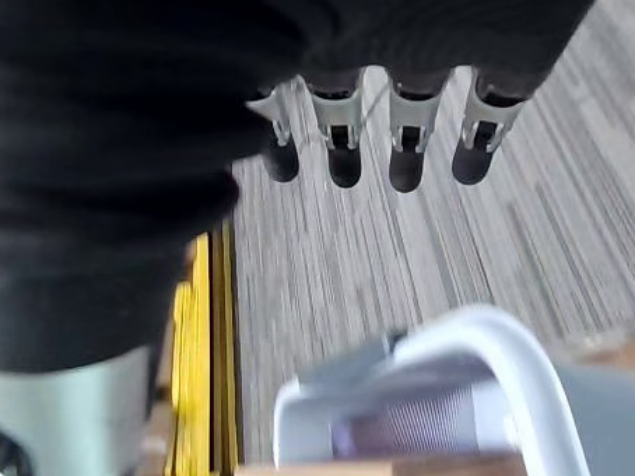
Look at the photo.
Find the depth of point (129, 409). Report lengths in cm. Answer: 10.3 centimetres or so.
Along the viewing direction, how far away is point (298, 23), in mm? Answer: 66 millimetres or so.
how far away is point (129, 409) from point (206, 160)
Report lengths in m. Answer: Roughly 0.067 metres in a straight line.
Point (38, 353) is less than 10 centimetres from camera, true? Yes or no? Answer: yes
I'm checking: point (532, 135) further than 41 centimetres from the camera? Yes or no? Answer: yes
